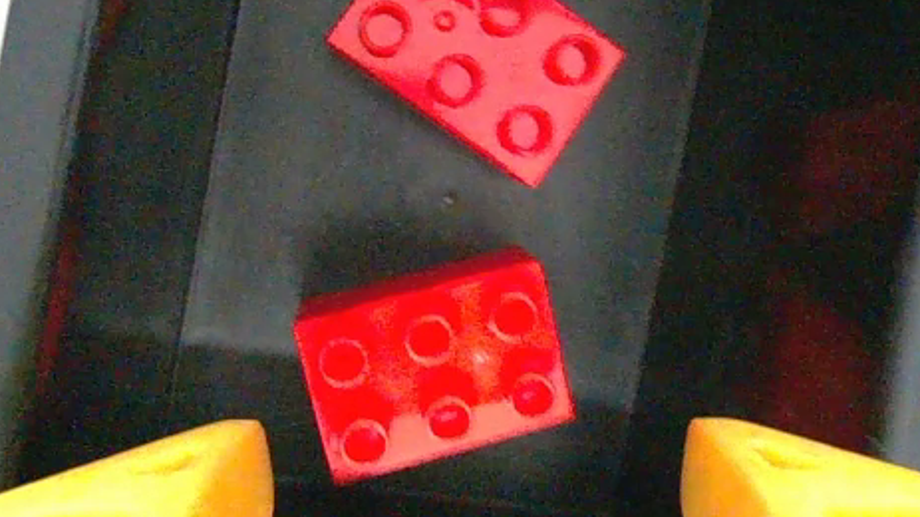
To aim at the red lego at pixel (477,46), where should the TCP go, across and up or down? No need to be exact.
Answer:
Right by 0 centimetres; up by 3 centimetres.
Looking down the gripper's axis, how far ahead of the tips is the red lego at pixel (477,46)? No need to be exact.
Answer:
Approximately 7 centimetres.
